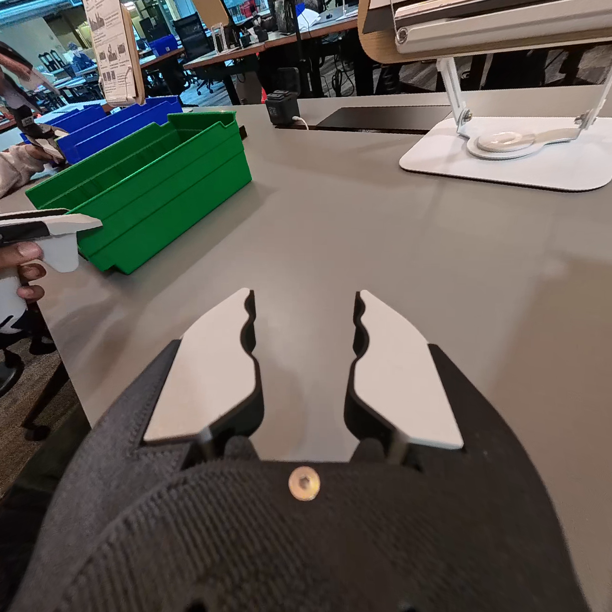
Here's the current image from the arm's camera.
**Can you tell how much farther the camera is from the surface at (411, 59) than from the surface at (531, 404)?**
11.3 cm

**Give the depth of the surface at (609, 232) relative to the camera.**
22.7 cm

**Say the depth of the surface at (581, 312).**
19.2 cm

**What's the distance to the surface at (123, 355) from the camera position?**
27.6 cm

**Depth estimate for the surface at (121, 68), please.**
85.1 cm

**Depth of the surface at (198, 228) from the viewer?**
40.7 cm

**Let me check the distance from the surface at (531, 404) to the surface at (581, 312).**
8.9 cm

